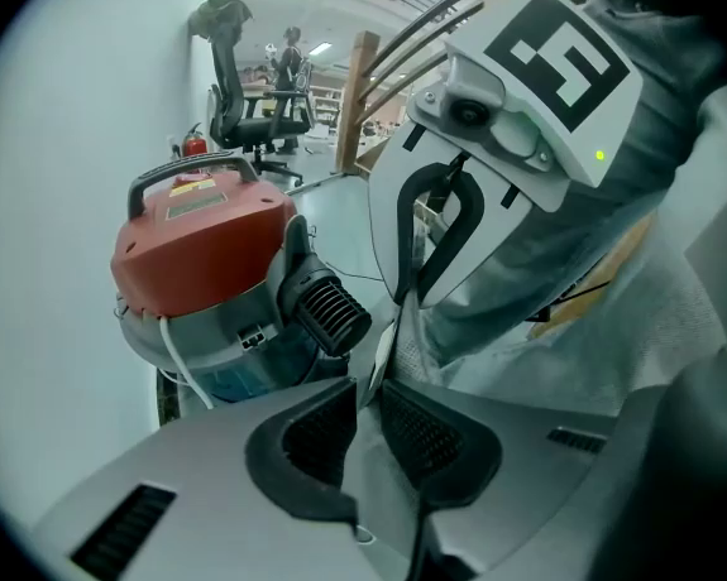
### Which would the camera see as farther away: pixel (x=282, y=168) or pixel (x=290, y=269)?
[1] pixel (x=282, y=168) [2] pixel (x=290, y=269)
1

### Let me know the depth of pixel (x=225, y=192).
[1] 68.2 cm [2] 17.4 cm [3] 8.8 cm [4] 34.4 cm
2

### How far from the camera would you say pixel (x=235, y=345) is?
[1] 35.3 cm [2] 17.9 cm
2

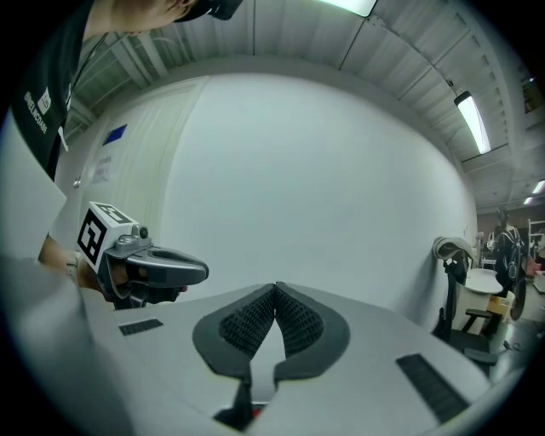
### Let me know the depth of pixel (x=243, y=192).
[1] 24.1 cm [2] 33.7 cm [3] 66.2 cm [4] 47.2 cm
4

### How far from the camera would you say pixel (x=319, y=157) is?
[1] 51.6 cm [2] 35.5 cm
1

